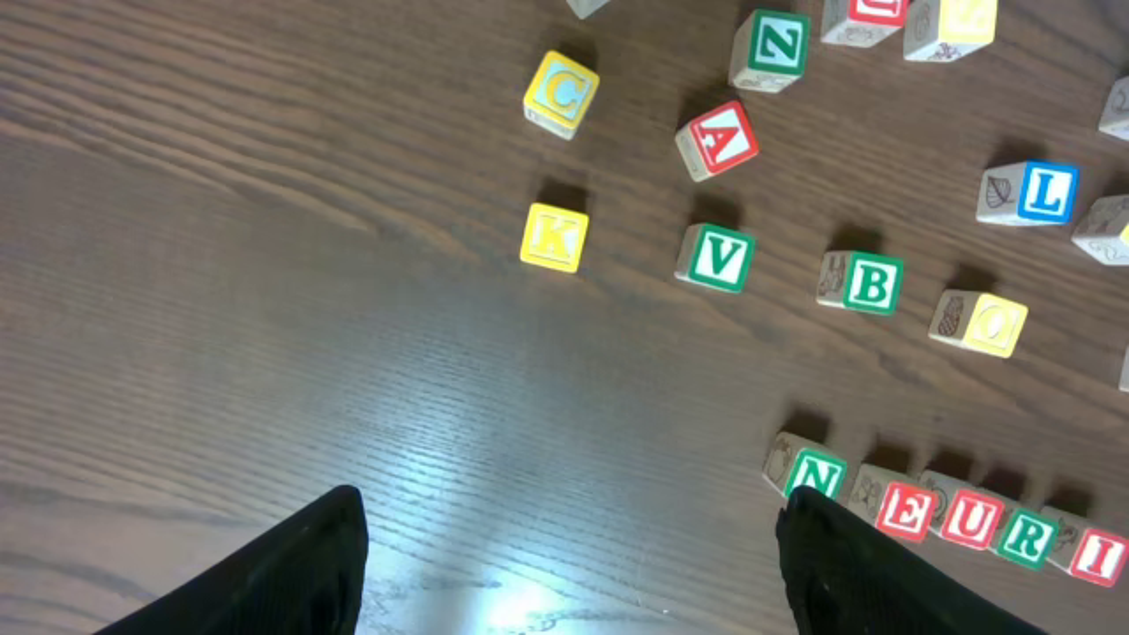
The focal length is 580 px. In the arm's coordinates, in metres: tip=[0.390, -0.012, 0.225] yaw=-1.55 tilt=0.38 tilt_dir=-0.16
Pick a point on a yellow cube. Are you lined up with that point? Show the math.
Yellow cube: pixel (561, 89)
Going straight down, the gripper lands at: (536, 345)
Gap right in the image ≈ 0.011 m
Gap up in the image ≈ 0.132 m
Image right, in the arm's axes = (cos(yaw), sin(yaw)) = (cos(-1.55), sin(-1.55)) = (0.021, -1.000)
Image up, in the arm's axes = (-sin(yaw), cos(yaw)) = (1.000, 0.021)
Move = gap right × image right + gap up × image up = 0.011 × (0.021, -1.000) + 0.132 × (1.000, 0.021) = (0.132, -0.008) m
Goal = tip + move = (0.390, -0.012) + (0.132, -0.008) = (0.522, -0.020) m
Length of the move = √(0.132² + (-0.008)²) = 0.132 m
Lined up (within 0.02 m)? 0.132 ≥ 0.02, so no
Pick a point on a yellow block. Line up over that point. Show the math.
Yellow block: pixel (554, 226)
Going straight down, the gripper lands at: (536, 345)
Gap right in the image ≈ 0.008 m
Gap up in the image ≈ 0.064 m
Image right, in the arm's axes = (cos(yaw), sin(yaw)) = (cos(-1.55), sin(-1.55)) = (0.021, -1.000)
Image up, in the arm's axes = (-sin(yaw), cos(yaw)) = (1.000, 0.021)
Move = gap right × image right + gap up × image up = 0.008 × (0.021, -1.000) + 0.064 × (1.000, 0.021) = (0.064, -0.007) m
Goal = tip + move = (0.390, -0.012) + (0.064, -0.007) = (0.454, -0.019) m
Length of the move = √(0.064² + (-0.007)²) = 0.064 m
Lined up to begin with (within 0.02 m)? 0.064 ≥ 0.02, so no
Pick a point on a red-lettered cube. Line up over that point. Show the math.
Red-lettered cube: pixel (715, 141)
Going straight down, the gripper lands at: (536, 345)
Gap right in the image ≈ 0.089 m
Gap up in the image ≈ 0.108 m
Image right, in the arm's axes = (cos(yaw), sin(yaw)) = (cos(-1.55), sin(-1.55)) = (0.021, -1.000)
Image up, in the arm's axes = (-sin(yaw), cos(yaw)) = (1.000, 0.021)
Move = gap right × image right + gap up × image up = 0.089 × (0.021, -1.000) + 0.108 × (1.000, 0.021) = (0.110, -0.087) m
Goal = tip + move = (0.390, -0.012) + (0.110, -0.087) = (0.500, -0.099) m
Length of the move = √(0.110² + (-0.087)²) = 0.140 m
Lined up to begin with (within 0.02 m)? 0.140 ≥ 0.02, so no
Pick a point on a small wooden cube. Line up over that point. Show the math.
Small wooden cube: pixel (978, 318)
Going straight down, the gripper lands at: (536, 345)
Gap right in the image ≈ 0.237 m
Gap up in the image ≈ 0.019 m
Image right, in the arm's axes = (cos(yaw), sin(yaw)) = (cos(-1.55), sin(-1.55)) = (0.021, -1.000)
Image up, in the arm's axes = (-sin(yaw), cos(yaw)) = (1.000, 0.021)
Move = gap right × image right + gap up × image up = 0.237 × (0.021, -1.000) + 0.019 × (1.000, 0.021) = (0.024, -0.237) m
Goal = tip + move = (0.390, -0.012) + (0.024, -0.237) = (0.414, -0.249) m
Length of the move = √(0.024² + (-0.237)²) = 0.238 m
Lined up to begin with (within 0.02 m)? 0.238 ≥ 0.02, so no
